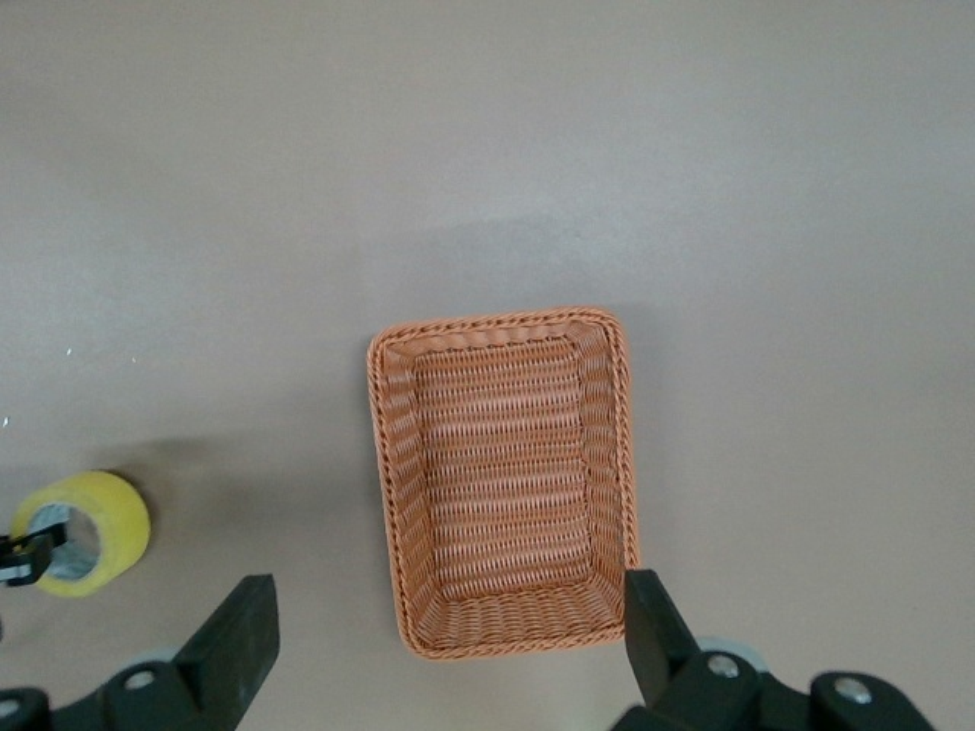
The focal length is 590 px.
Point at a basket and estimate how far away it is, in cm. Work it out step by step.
Position in the image: (503, 410)
Endpoints: (492, 316), (525, 651)
Size in pixels = sqrt((525 - 492)^2 + (651 - 316)^2) = 337 px
Physical size: about 32.8 cm
Depth = focal length * physical size / size in pixels = 590 * 32.8 / 337 = 57.4 cm
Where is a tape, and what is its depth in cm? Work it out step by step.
Position in the image: (102, 510)
Endpoints: (60, 481), (108, 581)
Size in pixels = sqrt((108 - 60)^2 + (581 - 481)^2) = 111 px
Physical size: about 10.7 cm
Depth = focal length * physical size / size in pixels = 590 * 10.7 / 111 = 56.9 cm
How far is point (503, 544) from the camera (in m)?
0.637
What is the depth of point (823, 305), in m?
0.614
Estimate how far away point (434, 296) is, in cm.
60.7
